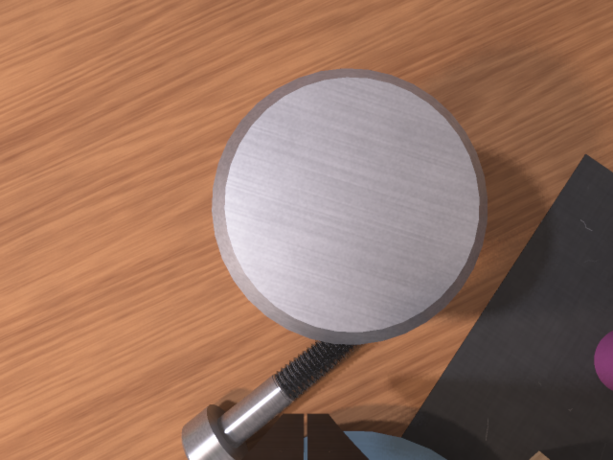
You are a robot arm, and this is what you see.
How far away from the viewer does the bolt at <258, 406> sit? roughly 7.8 inches
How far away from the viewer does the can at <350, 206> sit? roughly 4.5 inches
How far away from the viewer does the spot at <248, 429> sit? roughly 7.8 inches
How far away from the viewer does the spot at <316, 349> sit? roughly 8.0 inches
